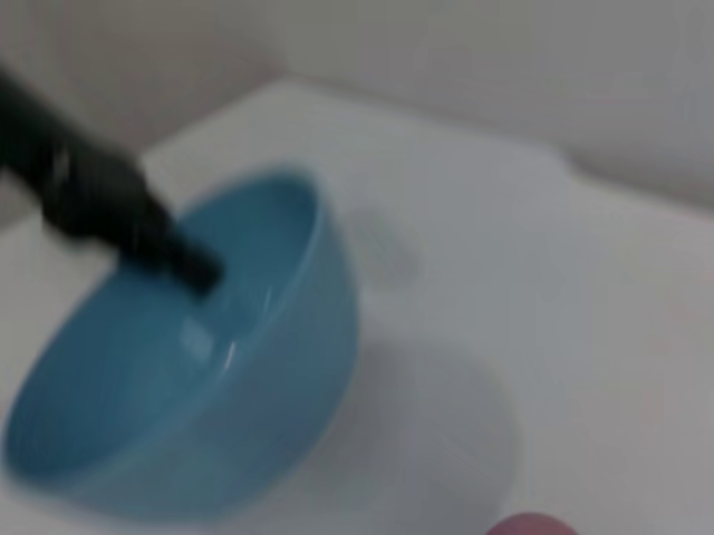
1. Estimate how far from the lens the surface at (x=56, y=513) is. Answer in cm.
39.2 cm
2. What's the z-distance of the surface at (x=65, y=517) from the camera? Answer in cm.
38.7 cm
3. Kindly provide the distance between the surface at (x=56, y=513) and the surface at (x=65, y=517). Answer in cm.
0.9 cm
